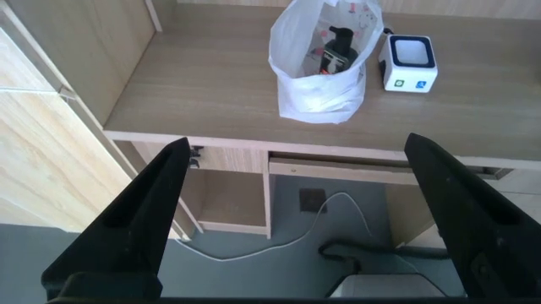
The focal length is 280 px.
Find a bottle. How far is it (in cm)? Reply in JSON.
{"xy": [341, 55], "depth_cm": 49.9}
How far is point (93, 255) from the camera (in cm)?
7.3
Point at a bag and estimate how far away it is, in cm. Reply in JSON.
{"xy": [319, 98], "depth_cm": 47.0}
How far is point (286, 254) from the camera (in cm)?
106.4
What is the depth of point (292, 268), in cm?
103.6
